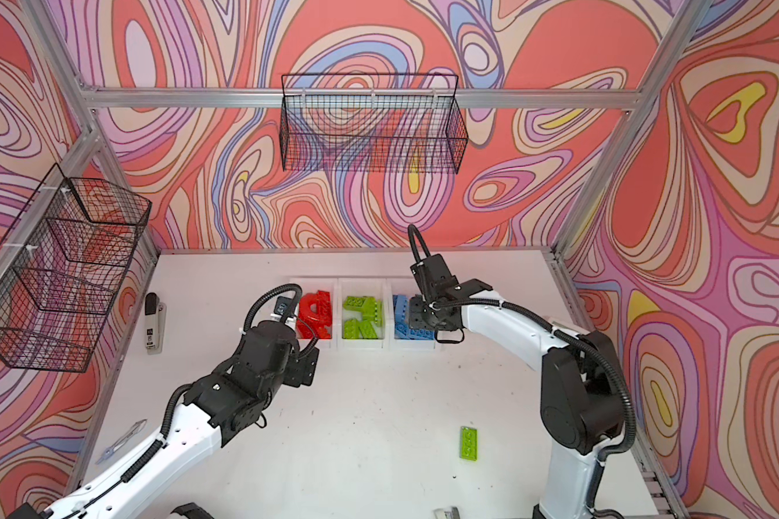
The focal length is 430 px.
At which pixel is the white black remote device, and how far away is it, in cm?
(155, 311), 104.0 cm
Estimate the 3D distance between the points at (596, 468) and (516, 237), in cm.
82.7
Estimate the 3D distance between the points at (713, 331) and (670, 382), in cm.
15.6
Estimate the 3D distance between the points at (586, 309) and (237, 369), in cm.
100.7
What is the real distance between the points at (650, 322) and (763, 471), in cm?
32.7
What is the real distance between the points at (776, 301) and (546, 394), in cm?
43.1
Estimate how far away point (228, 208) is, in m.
1.18
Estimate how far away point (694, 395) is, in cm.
79.6
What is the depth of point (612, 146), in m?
1.02
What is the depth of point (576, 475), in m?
0.57
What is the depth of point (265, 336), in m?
0.57
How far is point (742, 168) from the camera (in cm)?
71.1
